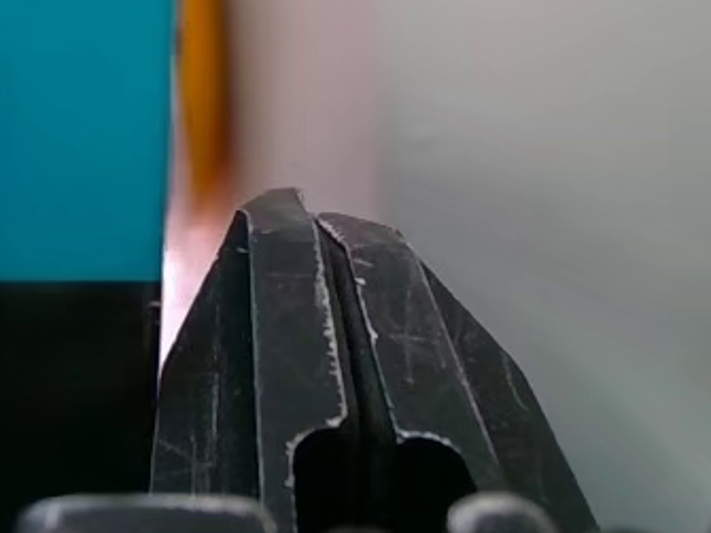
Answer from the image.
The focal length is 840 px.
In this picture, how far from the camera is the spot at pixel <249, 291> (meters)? Maybe 0.073 meters.
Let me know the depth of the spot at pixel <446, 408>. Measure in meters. That's 0.064 meters.
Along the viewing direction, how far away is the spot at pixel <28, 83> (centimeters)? The camera is 7.1 centimeters from the spot at pixel <28, 83>.
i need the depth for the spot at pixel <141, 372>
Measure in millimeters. Estimated at 63 millimeters.
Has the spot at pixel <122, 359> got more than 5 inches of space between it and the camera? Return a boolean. False
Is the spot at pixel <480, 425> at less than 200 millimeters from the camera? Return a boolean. True
